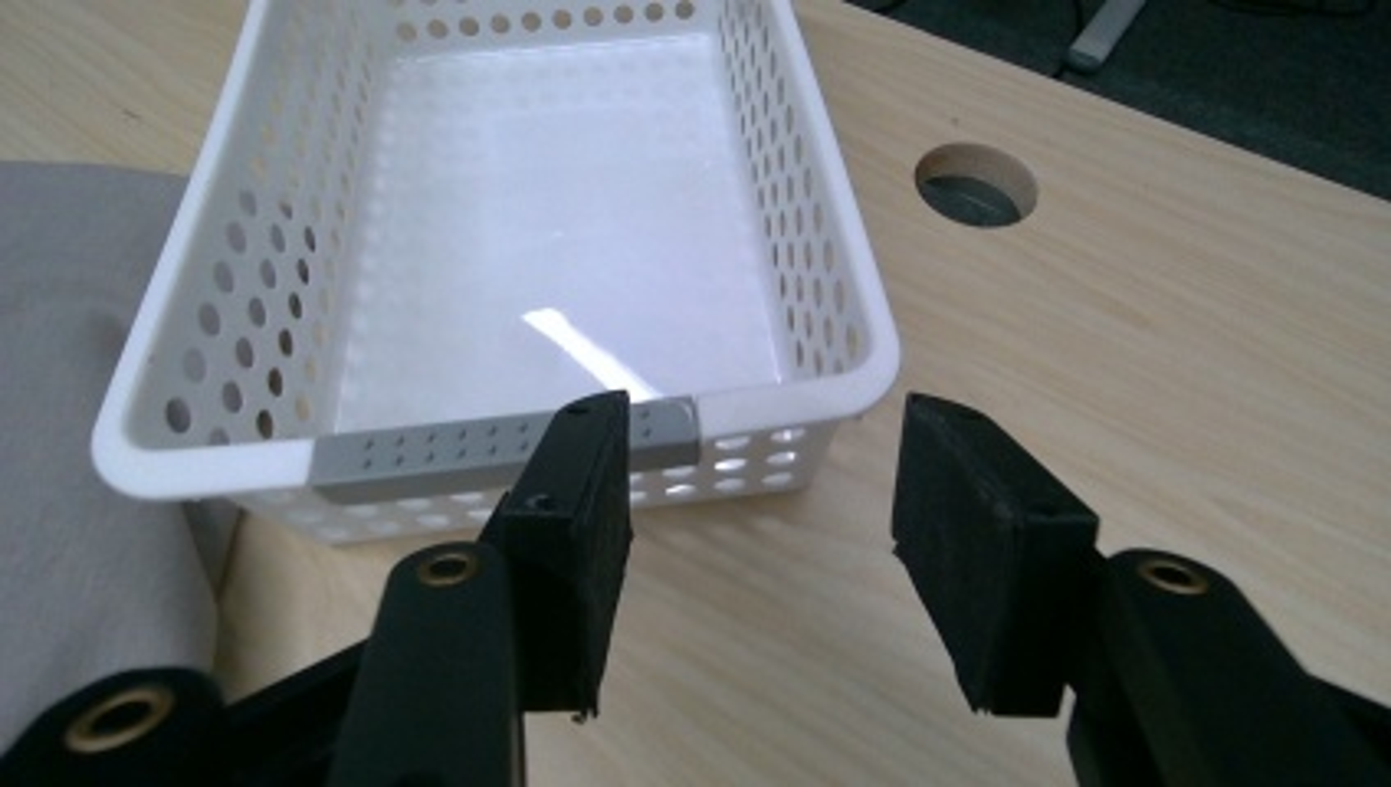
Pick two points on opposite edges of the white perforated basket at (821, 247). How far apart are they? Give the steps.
Actual size ~ 18.0 cm
Edge pixels: (155, 270), (877, 270)
Apparent size = 877 - 155 = 722 px
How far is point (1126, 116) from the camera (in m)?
0.31
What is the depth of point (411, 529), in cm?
20.7
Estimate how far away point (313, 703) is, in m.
0.06
